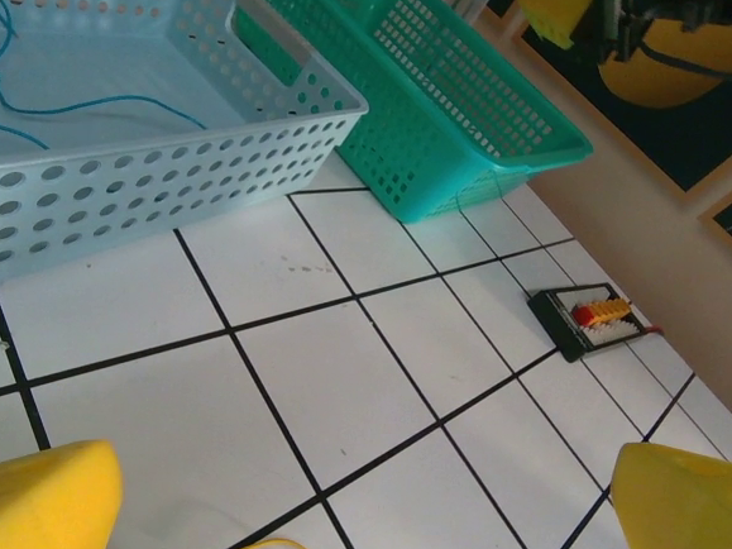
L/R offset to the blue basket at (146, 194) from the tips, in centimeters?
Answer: I'd say 10.7 centimeters left.
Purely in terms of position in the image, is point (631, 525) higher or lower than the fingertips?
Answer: In the image, point (631, 525) appears lower than the fingertips.
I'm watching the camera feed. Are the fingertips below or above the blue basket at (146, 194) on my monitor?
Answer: The fingertips appear below the blue basket at (146, 194) in the picture.
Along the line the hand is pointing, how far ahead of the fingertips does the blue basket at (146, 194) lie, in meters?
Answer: 0.170 meters along the approach axis.
